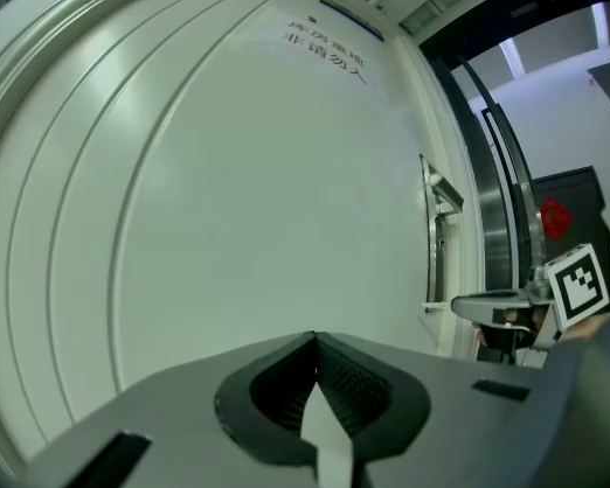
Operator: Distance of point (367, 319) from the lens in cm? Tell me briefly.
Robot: Looks like 21.6 centimeters.
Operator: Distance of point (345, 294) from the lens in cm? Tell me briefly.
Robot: Looks like 20.5 centimeters.
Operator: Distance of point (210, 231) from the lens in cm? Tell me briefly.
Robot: Looks like 15.4 centimeters.
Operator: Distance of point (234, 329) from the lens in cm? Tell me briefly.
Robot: Looks like 15.2 centimeters.
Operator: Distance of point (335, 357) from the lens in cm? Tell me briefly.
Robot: Looks like 8.1 centimeters.
